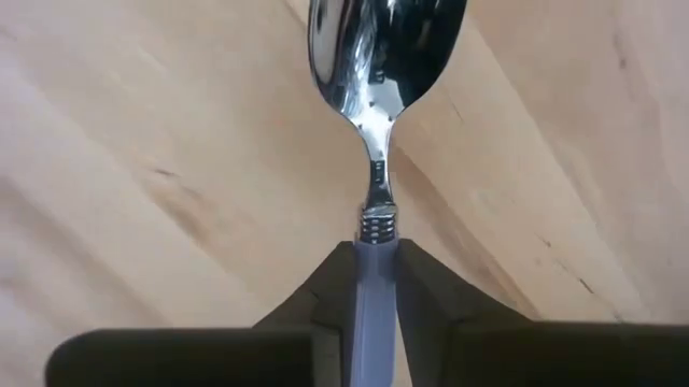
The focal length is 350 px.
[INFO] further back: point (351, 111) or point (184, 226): point (184, 226)
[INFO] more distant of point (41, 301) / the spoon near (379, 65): point (41, 301)
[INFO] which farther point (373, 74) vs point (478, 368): point (373, 74)
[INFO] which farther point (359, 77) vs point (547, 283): point (547, 283)
